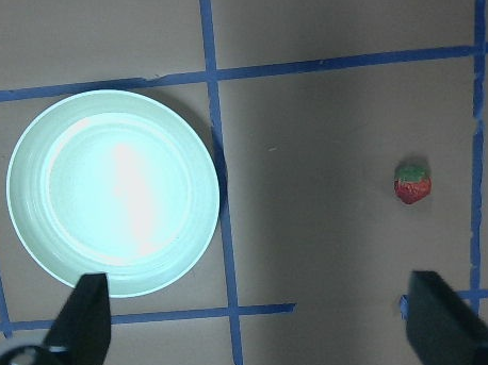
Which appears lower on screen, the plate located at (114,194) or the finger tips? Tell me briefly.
The finger tips are lower in the picture.

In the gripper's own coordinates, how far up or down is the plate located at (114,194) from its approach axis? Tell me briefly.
The gripper should go 5.2 centimeters down.

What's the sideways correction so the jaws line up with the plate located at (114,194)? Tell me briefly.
About 12.0 centimeters to the left, I think.

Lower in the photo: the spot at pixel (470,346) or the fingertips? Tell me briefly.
The spot at pixel (470,346) is lower in the photo.

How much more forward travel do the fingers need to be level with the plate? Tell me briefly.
About 30.6 centimeters along the axis.

